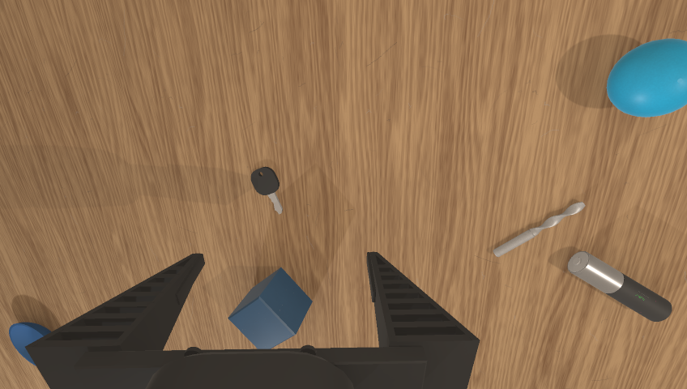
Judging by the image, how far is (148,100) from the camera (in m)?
0.280

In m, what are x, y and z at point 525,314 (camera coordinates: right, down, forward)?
(0.149, 0.098, 0.264)

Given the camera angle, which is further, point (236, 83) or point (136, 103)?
point (136, 103)

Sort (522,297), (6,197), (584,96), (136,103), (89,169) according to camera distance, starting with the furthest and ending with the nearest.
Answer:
(6,197), (89,169), (136,103), (522,297), (584,96)

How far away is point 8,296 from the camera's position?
446 mm

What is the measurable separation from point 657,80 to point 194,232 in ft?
1.174

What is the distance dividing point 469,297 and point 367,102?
0.182 meters

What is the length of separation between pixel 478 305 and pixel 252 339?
0.655 feet

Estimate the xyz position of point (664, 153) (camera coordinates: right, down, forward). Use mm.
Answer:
(201, -26, 202)

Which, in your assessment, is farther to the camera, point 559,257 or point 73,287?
point 73,287

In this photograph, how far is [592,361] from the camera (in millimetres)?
264

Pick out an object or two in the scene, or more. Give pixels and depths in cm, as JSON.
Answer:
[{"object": "bowl", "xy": [26, 336], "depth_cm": 45.9}, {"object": "ball", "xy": [650, 79], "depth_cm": 16.1}, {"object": "key", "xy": [266, 185], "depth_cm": 27.7}, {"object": "battery", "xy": [619, 286], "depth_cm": 22.0}, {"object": "cube", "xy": [271, 310], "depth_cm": 27.0}]

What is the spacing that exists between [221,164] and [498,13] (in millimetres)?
237

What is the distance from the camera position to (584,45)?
19.2 centimetres

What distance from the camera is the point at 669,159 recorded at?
0.202 metres

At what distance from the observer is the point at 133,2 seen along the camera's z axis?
25.2 cm

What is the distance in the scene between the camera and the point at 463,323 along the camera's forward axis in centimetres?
28.2

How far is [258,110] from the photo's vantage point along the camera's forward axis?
258 mm
